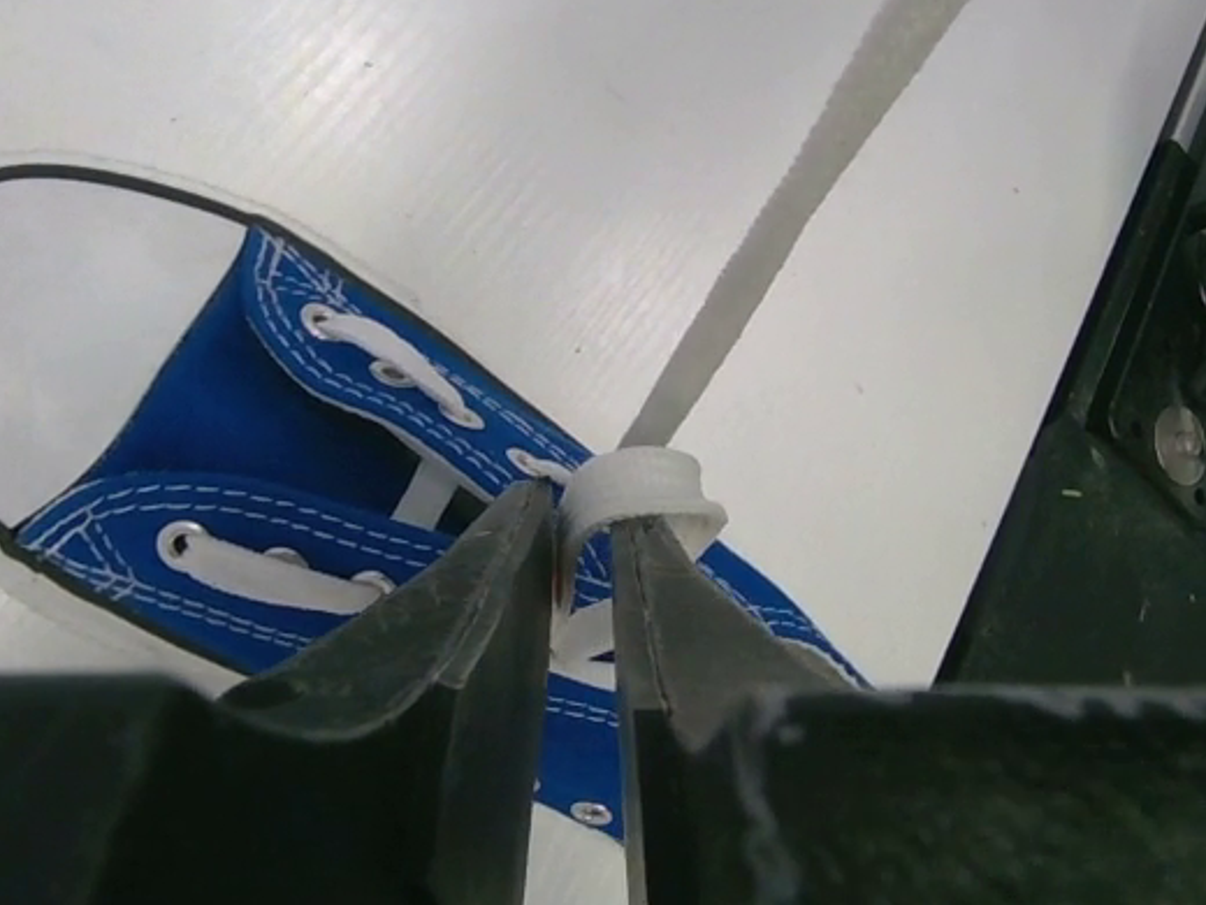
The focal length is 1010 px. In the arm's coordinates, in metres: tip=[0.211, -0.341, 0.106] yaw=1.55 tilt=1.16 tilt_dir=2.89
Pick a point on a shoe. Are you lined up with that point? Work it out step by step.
Shoe: pixel (202, 444)
Where the gripper would land if it went straight down: (406, 537)
Gap right in the picture ~ -0.049 m
Gap up in the picture ~ 0.012 m
Picture right, in the arm's axes = (cos(yaw), sin(yaw)) = (cos(1.55), sin(1.55)) = (0.021, 1.000)
Picture up, in the arm's axes = (-sin(yaw), cos(yaw)) = (-1.000, 0.021)
Move = gap right * picture right + gap up * picture up = -0.049 * (0.021, 1.000) + 0.012 * (-1.000, 0.021) = (-0.013, -0.049) m
New position = tip + move = (0.211, -0.341) + (-0.013, -0.049) = (0.198, -0.390) m
Length of the move = sqrt((-0.013)**2 + (-0.049)**2) = 0.051 m
Lined up (within 0.02 m)? 0.051 >= 0.02, so no
